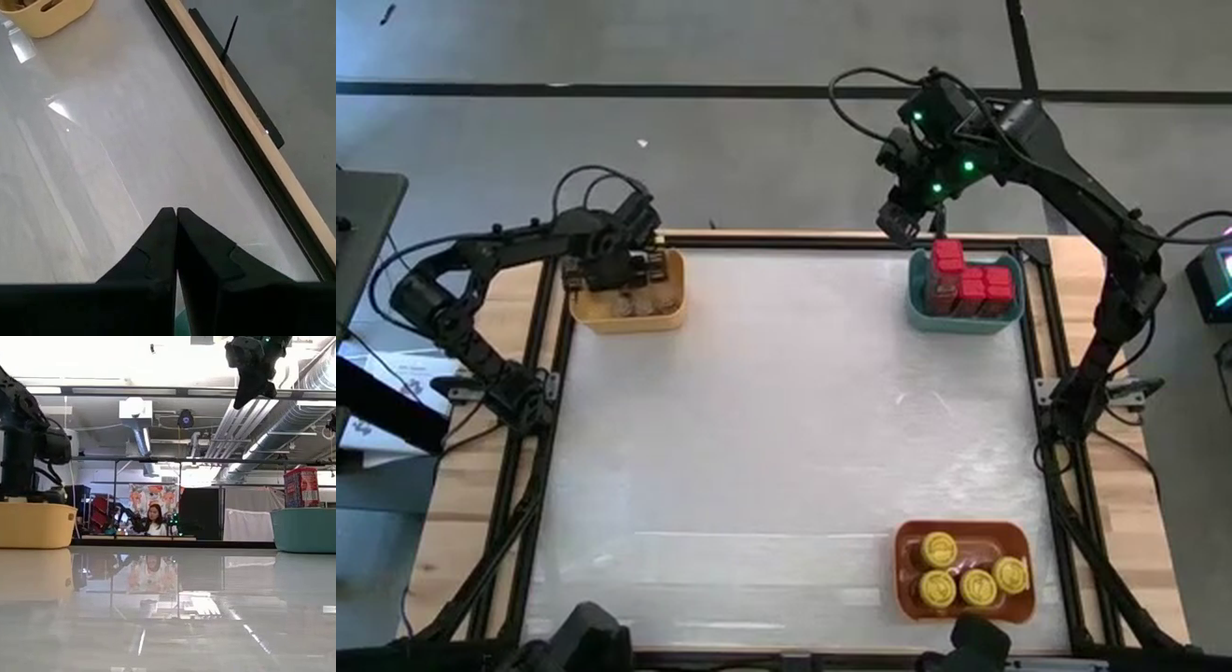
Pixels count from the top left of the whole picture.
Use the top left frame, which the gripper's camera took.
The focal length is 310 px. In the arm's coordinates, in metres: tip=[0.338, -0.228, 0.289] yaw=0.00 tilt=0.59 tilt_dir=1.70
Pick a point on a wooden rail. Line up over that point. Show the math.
Wooden rail: at (266, 143)
Spot straight below the gripper: (176, 233)
Gap right in the image ≈ 0.119 m
Gap up in the image ≈ 0.115 m
Image right, in the arm's axes = (cos(yaw), sin(yaw)) = (cos(0.00), sin(0.00)) = (1.000, 0.000)
Image up, in the arm's axes = (-sin(yaw), cos(yaw)) = (0.000, 1.000)
Move = gap right × image right + gap up × image up = 0.119 × (1.000, 0.000) + 0.115 × (0.000, 1.000) = (0.119, 0.115) m
Goal = tip + move = (0.338, -0.228) + (0.119, 0.115) = (0.457, -0.113) m
Length of the move = √(0.119² + 0.115²) = 0.165 m
Already lined up (within 0.02 m)? 0.165 ≥ 0.02, so no
